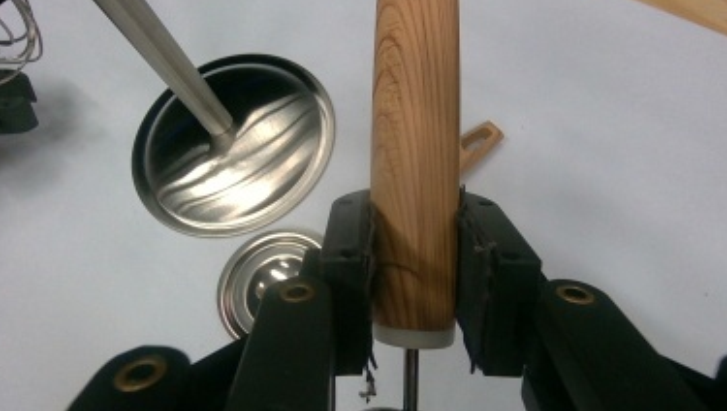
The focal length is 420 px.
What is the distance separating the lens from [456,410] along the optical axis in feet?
0.72

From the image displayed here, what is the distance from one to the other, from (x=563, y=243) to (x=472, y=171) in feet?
0.23

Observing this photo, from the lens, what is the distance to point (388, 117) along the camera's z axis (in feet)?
0.33

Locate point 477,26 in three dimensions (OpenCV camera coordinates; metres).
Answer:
(0.085, -0.133, 0.312)

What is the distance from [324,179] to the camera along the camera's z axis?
280mm

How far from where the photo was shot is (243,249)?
25.6cm

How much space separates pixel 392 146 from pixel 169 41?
0.575 ft

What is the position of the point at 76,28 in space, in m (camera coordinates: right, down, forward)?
(-0.250, -0.155, 0.369)

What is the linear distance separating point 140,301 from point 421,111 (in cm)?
24.3

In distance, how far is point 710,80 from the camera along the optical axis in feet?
0.89

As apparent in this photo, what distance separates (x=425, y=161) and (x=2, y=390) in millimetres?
308

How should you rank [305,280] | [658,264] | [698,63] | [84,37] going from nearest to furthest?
[305,280], [658,264], [698,63], [84,37]

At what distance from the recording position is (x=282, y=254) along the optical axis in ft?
0.83

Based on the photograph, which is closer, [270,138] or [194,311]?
[194,311]

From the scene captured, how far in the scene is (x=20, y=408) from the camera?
25.1 cm

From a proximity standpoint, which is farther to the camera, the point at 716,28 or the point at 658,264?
the point at 716,28

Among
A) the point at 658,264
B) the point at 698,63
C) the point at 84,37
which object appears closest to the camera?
the point at 658,264

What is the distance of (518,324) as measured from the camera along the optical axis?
0.247 ft

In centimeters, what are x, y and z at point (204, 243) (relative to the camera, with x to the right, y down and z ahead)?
(-10.3, 2.5, 27.5)

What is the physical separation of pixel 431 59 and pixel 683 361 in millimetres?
222

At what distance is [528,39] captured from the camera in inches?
11.87

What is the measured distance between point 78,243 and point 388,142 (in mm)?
279
